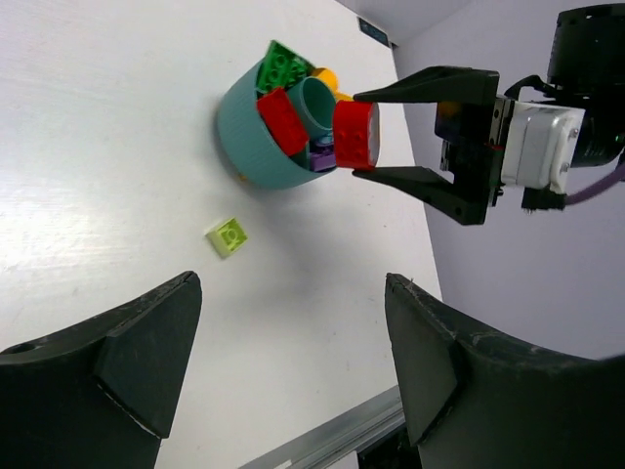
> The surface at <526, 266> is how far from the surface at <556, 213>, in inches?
~4.2 inches
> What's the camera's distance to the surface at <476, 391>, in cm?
~6.9 centimeters
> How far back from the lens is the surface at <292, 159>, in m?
~0.436 meters
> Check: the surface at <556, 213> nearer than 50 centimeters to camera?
no
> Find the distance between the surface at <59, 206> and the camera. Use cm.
~33.3 centimeters
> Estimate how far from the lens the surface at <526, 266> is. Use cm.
~71.1 centimeters
